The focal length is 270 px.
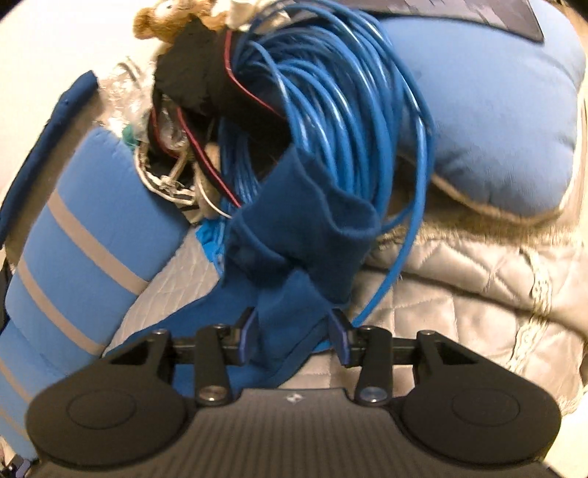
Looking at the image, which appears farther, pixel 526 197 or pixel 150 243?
pixel 150 243

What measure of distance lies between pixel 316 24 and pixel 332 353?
26.5 centimetres

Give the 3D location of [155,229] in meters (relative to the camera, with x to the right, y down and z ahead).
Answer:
(-0.264, -0.039, 0.477)

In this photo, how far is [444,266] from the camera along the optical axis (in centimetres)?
16.0

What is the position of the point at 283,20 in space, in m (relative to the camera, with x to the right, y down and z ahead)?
(-0.011, -0.247, 0.219)

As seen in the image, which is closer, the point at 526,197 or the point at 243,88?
the point at 526,197

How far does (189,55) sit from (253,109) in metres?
0.235

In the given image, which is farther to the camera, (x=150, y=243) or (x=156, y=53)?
(x=156, y=53)

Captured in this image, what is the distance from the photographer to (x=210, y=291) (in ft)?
1.018

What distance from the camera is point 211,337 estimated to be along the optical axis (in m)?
0.089

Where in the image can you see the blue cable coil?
[330,121]

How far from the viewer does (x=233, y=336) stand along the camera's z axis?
3.91 inches

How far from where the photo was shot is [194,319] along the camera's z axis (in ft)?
0.969

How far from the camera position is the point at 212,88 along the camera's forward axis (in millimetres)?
253

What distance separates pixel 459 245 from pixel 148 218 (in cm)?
49.7

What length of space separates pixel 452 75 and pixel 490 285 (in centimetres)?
13.4

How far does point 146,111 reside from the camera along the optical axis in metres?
0.401

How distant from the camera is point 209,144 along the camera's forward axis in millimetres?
328
